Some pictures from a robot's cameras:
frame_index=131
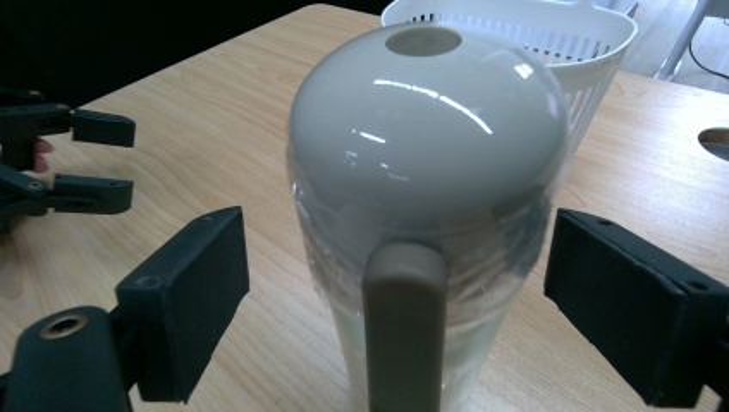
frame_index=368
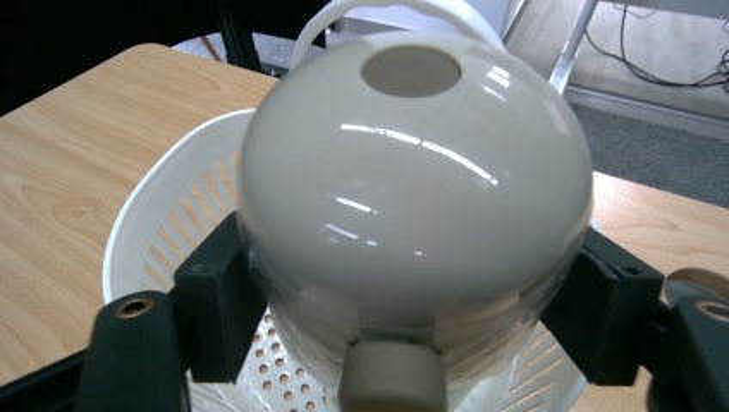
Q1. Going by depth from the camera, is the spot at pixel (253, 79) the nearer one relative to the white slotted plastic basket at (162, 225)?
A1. No.

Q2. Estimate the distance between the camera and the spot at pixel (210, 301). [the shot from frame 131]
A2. Roughly 77 mm.

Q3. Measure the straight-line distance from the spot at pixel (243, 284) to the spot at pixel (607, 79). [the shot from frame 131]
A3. That's roughly 239 mm.

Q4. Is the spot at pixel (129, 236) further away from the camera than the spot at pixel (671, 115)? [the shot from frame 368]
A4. No.

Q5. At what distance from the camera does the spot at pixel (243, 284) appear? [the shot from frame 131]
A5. It's roughly 93 mm from the lens.

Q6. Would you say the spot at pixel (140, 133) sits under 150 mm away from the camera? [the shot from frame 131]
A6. No.

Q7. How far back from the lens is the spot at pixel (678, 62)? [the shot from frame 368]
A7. About 1563 mm from the camera.

